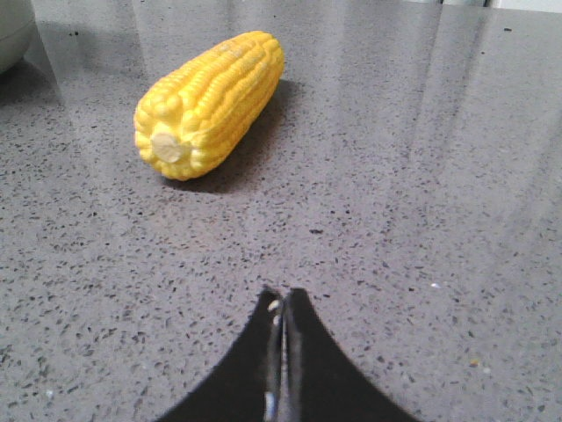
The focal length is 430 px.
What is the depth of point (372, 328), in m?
0.161
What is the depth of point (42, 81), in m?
0.330
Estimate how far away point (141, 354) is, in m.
0.150
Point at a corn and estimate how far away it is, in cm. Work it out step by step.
Pixel: (211, 102)
Edges: (174, 70), (248, 131)
Size in the image = √((248 − 174)² + (131 − 70)²) = 96 px
True size ≈ 5.0 cm
Distance = focal length × true size ÷ size in the image = 430 × 5.0 ÷ 96 = 22.4 cm
